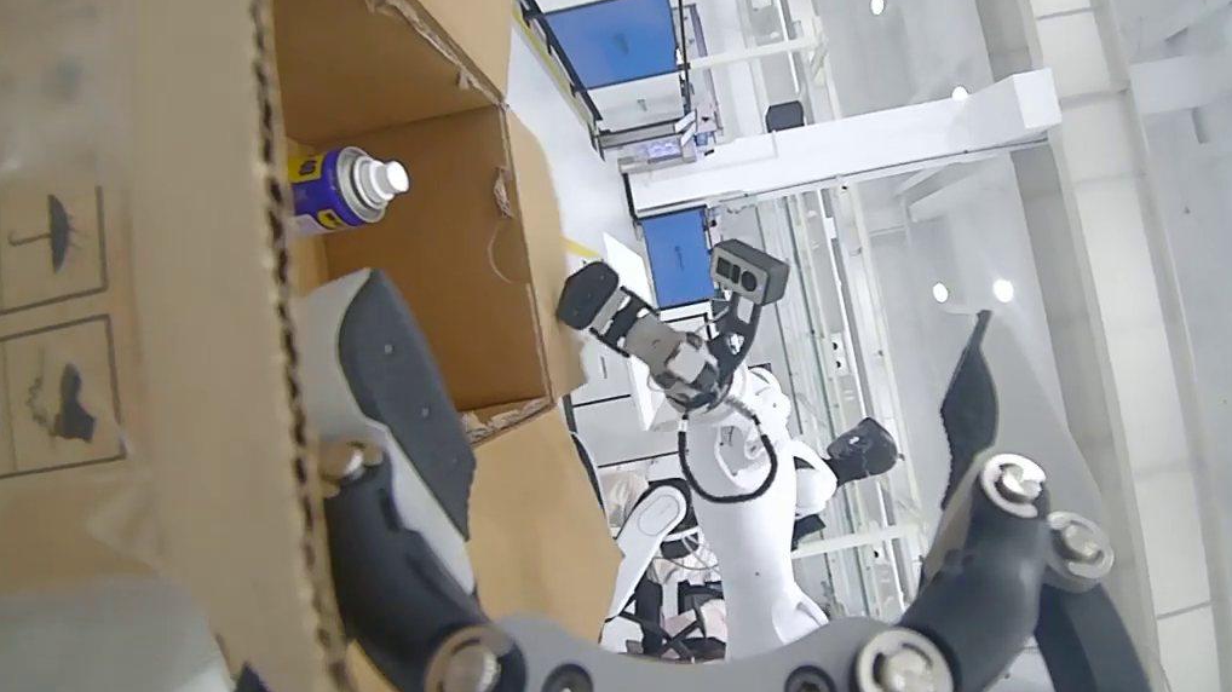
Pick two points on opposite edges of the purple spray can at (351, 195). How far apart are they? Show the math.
Actual size ~ 4.7 cm
Edges: (344, 146), (357, 228)
Size in pixels = sqrt((357 - 344)**2 + (228 - 146)**2) = 83 px
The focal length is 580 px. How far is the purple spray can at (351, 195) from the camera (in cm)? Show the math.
Depth = focal length * actual size / size in pixels = 580 * 4.7 / 83 = 32.8 cm
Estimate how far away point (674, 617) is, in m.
2.578
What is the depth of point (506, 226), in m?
0.440
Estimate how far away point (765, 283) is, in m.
0.478
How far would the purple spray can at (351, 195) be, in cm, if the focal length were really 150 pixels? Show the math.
Depth = focal length * actual size / size in pixels = 150 * 4.7 / 83 = 8.5 cm
